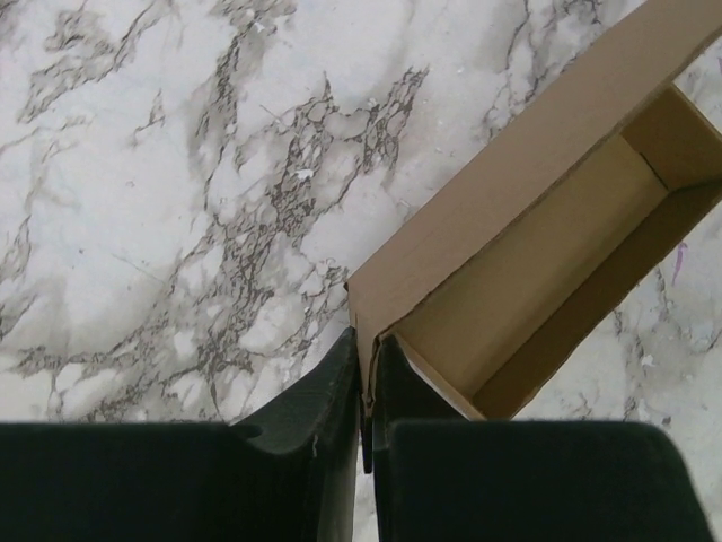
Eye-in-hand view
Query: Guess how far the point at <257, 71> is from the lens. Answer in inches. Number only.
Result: 10.8
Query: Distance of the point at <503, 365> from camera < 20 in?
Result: yes
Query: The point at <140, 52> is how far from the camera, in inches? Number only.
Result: 10.8
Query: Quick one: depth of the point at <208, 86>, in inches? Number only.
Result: 10.8
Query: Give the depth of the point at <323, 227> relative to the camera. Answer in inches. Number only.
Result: 10.7
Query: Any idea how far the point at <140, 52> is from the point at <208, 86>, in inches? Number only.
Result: 1.6
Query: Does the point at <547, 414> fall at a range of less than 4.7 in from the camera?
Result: no
